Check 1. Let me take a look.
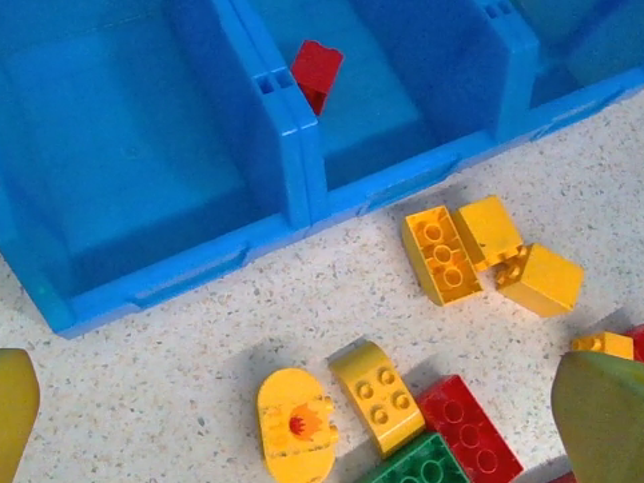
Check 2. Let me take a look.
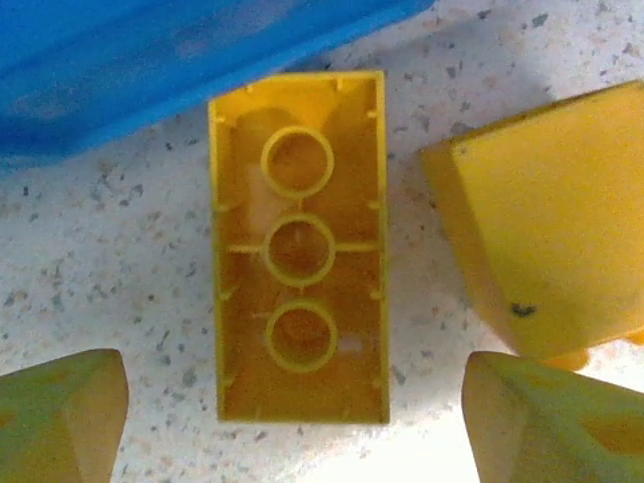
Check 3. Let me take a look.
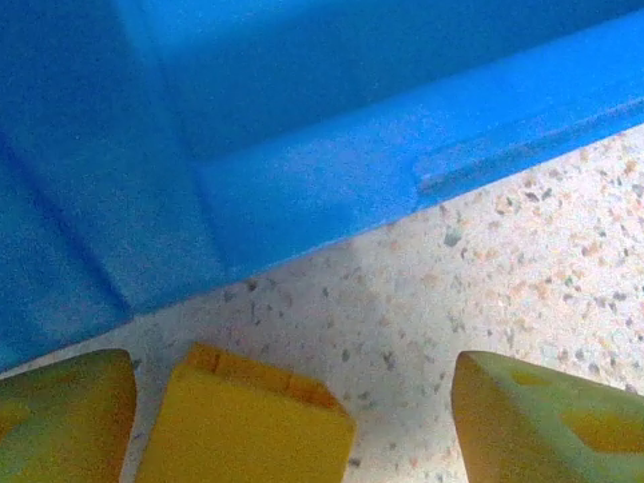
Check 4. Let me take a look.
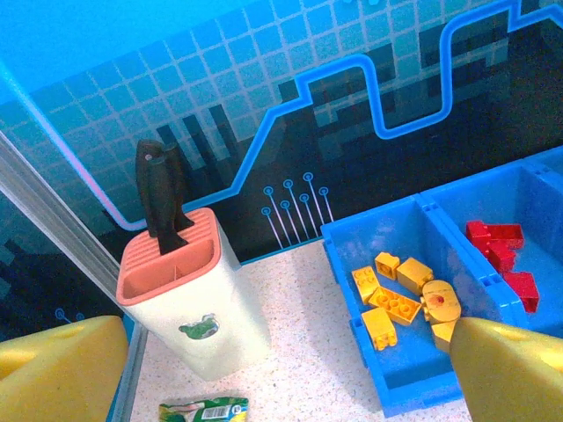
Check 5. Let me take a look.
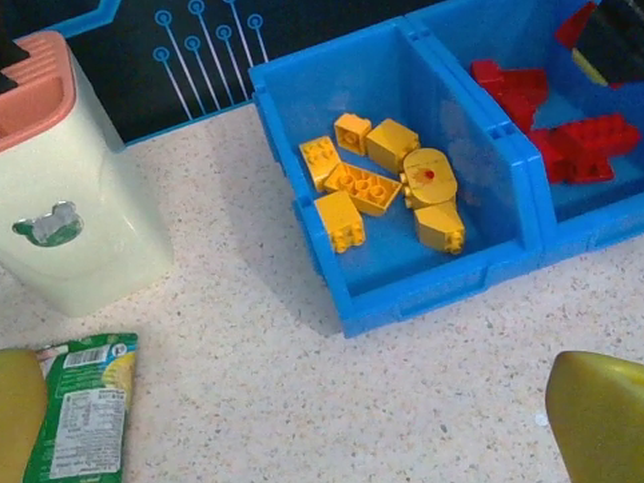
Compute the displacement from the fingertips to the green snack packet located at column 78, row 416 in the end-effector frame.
6.3 inches to the left, 10.0 inches down and 7.7 inches forward in the hand's frame.
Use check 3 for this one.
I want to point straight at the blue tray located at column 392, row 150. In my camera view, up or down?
The gripper should go up.
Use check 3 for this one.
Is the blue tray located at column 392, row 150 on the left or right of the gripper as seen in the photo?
Should be right.
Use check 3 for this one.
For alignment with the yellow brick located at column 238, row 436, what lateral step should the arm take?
Something like 0.3 inches to the left.
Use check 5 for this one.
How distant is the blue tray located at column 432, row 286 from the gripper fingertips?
The fingertips are 11.4 inches from the blue tray located at column 432, row 286.
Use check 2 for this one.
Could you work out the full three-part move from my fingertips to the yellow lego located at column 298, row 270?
The yellow lego located at column 298, row 270 is 0.0 inches to the right, 0.5 inches up and 0.6 inches forward.
